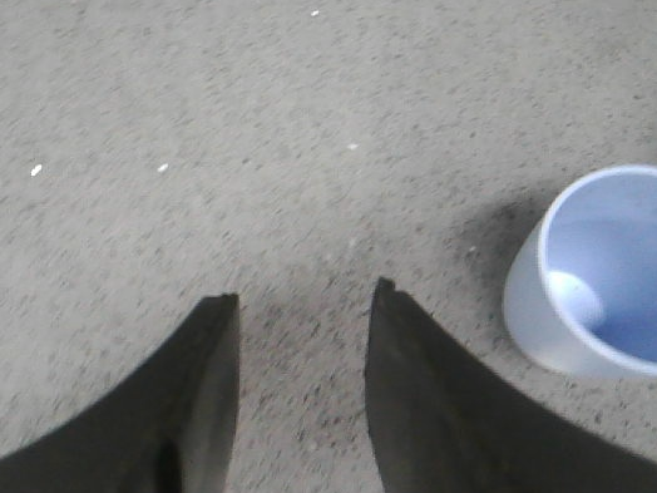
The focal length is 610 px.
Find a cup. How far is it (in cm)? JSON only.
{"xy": [603, 287], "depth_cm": 30.7}
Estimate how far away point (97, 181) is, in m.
0.36
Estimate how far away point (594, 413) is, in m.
0.30
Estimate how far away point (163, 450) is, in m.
0.07
